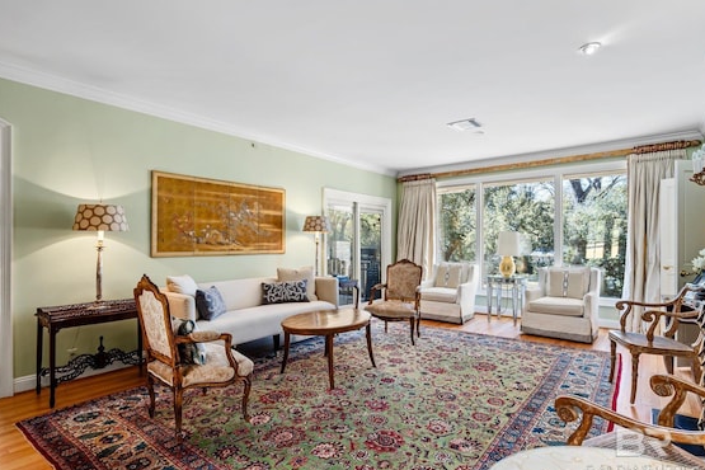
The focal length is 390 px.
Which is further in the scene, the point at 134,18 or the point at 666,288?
the point at 666,288

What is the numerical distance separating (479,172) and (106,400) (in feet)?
20.1

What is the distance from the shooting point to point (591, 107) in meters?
4.14

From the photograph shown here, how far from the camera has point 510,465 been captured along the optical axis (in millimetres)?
1074

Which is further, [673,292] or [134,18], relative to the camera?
[673,292]

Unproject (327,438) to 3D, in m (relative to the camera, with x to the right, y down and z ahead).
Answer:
(-0.16, 1.25, 2.34)

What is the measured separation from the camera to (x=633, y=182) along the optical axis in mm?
5342

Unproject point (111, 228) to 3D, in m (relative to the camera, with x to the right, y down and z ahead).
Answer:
(-2.06, -0.06, 3.21)

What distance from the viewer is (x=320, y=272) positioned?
5855mm

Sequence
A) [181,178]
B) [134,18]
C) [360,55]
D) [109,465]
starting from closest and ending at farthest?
[109,465] < [134,18] < [360,55] < [181,178]

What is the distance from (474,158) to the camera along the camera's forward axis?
21.4ft

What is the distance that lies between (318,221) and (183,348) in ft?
10.2

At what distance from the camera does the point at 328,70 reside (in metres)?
3.22

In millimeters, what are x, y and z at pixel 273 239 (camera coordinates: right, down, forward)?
(-1068, 63, 5186)

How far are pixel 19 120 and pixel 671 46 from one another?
5.02 metres

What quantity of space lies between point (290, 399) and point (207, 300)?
4.40ft

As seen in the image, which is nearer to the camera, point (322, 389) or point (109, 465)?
point (109, 465)

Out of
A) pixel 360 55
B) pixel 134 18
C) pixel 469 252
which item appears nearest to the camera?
pixel 134 18

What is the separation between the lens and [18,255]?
305 cm

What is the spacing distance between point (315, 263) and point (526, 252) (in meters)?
3.45

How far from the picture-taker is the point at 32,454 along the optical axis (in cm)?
216

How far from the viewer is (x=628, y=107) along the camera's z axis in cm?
416

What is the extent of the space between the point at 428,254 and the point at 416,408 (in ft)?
15.2
